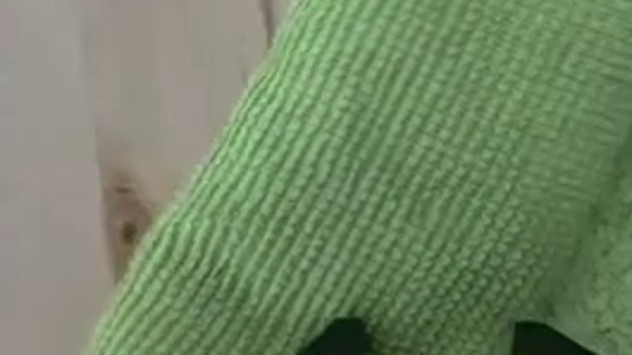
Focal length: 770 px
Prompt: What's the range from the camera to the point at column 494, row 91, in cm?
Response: about 10.4 centimeters

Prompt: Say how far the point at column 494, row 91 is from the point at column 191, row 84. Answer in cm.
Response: about 4.8 centimeters

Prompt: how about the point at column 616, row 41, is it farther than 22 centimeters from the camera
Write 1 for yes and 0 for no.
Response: 0

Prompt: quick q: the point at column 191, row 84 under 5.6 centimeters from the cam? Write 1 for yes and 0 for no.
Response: 0

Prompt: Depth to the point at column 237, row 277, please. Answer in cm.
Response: about 10.4 centimeters

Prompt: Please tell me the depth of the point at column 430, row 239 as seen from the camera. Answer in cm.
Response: about 10.4 centimeters

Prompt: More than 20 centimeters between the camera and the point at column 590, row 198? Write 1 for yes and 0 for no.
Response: 0

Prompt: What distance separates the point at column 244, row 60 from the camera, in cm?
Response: about 12.3 centimeters

